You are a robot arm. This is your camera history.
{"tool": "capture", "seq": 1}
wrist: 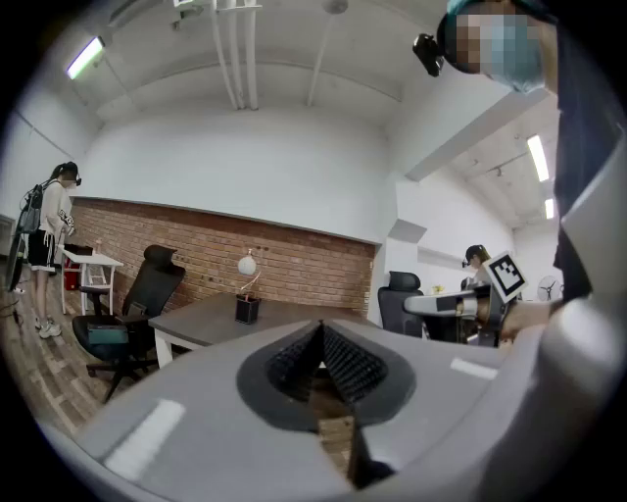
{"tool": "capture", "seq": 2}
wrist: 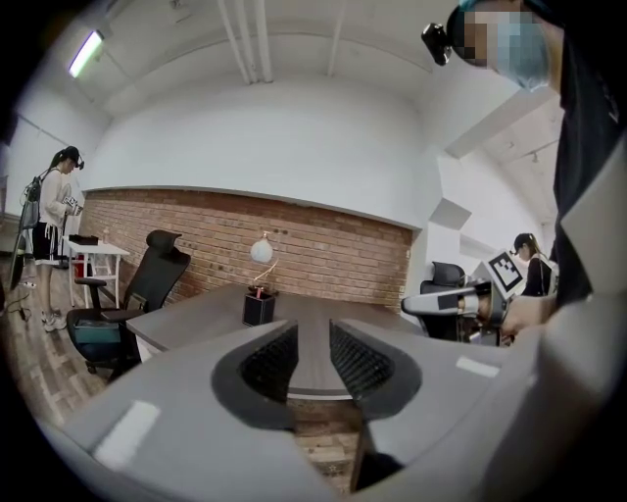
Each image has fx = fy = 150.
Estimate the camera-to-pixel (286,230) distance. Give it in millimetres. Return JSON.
{"result_mm": 1078}
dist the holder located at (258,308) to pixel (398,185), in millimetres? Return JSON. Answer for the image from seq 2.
{"result_mm": 1265}
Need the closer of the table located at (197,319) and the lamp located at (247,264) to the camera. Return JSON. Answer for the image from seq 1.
{"result": "table"}
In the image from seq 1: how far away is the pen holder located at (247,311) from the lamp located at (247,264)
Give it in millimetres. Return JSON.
{"result_mm": 420}
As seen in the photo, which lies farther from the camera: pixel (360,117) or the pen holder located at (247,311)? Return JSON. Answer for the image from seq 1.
{"result": "pixel (360,117)"}
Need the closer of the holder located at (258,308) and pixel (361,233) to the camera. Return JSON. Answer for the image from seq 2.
{"result": "holder located at (258,308)"}
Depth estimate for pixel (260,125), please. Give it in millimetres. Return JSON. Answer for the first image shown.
{"result_mm": 1273}
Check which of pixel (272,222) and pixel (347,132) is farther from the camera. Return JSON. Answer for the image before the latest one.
{"result": "pixel (347,132)"}
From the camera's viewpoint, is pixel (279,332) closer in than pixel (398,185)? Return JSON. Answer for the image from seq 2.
{"result": true}
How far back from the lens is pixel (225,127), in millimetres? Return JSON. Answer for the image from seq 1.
{"result_mm": 1188}
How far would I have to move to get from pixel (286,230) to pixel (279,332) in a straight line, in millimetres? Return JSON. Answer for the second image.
{"result_mm": 1020}
